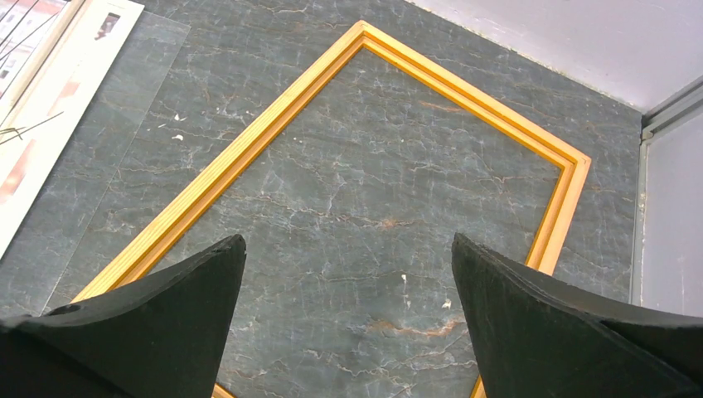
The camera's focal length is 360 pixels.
camera range to the spot at [409, 134]	0.42 m
distant one of the spot at [187, 68], the spot at [651, 114]	the spot at [651, 114]
distance to the spot at [351, 102] minus distance to the spot at [489, 324]	0.31 m
more distant: the spot at [334, 94] or the spot at [597, 89]	the spot at [597, 89]
the spot at [597, 89] to the spot at [351, 102] straight line	0.38 m
